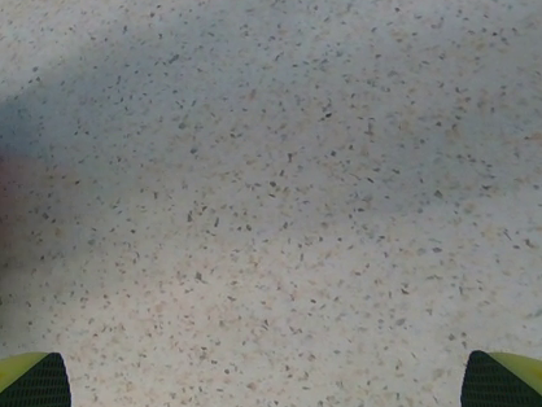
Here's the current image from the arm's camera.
Looking through the camera, the spot at pixel <0, 279> is about 299 millimetres away.
Between the spot at pixel <169, 117> and the spot at pixel <191, 362>, the object deeper in the scene is the spot at pixel <169, 117>.
Of the pair the spot at pixel <376, 322> and the spot at pixel <126, 69>, the one farther out is the spot at pixel <126, 69>.
